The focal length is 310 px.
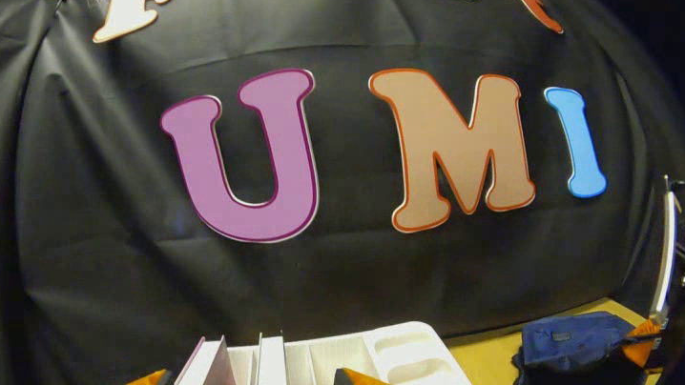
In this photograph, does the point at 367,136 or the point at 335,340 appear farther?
the point at 367,136

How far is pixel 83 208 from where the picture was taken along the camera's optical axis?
0.419 metres

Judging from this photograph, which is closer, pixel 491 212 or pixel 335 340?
pixel 335 340

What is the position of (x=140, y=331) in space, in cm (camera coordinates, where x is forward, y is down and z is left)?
(44.3, 30.9, 38.6)

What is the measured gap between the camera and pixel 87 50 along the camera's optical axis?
1.485ft

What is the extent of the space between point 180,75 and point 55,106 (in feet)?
0.926

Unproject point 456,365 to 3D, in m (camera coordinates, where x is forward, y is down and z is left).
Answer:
(0.311, 0.230, -0.164)

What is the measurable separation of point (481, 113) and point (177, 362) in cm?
82.7

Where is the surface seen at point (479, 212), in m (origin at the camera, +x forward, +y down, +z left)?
(0.527, 0.030, -0.257)

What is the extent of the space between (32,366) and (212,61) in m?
0.766

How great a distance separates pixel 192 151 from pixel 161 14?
1.329 ft

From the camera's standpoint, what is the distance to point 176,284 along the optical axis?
1.649 ft

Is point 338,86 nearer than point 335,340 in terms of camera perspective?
No

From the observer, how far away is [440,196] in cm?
50.5

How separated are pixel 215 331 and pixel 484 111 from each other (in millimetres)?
726

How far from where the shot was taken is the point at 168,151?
48.9cm

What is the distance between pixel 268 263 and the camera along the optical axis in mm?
512

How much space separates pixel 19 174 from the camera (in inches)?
13.05

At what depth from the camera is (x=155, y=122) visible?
48.2 centimetres

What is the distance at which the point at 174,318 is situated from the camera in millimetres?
492

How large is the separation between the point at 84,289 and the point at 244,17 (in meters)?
0.686
